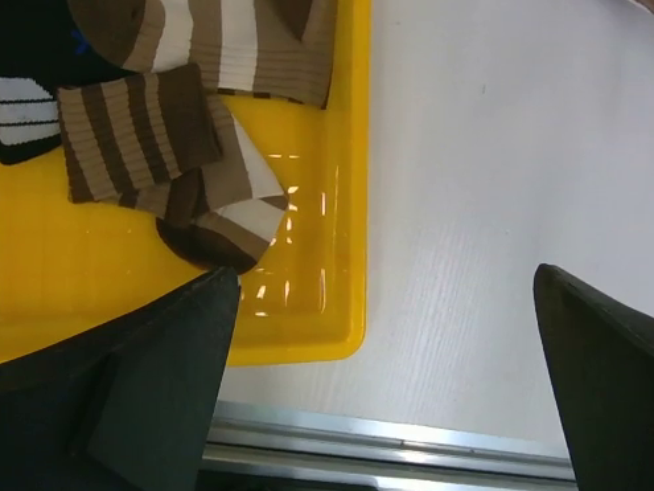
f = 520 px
Give the distance from the end effector fingertips to the sock near <152, 12>. Measure in centimeters. -> 25.7 centimetres
State the lateral offset of the yellow tray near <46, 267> with respect to the gripper tips. Measure in centimeters. -> 21.9 centimetres to the left
Moving forward 20 centimetres along where it's aimed, does the hand stay short of the yellow tray? Answer yes or no. -> no
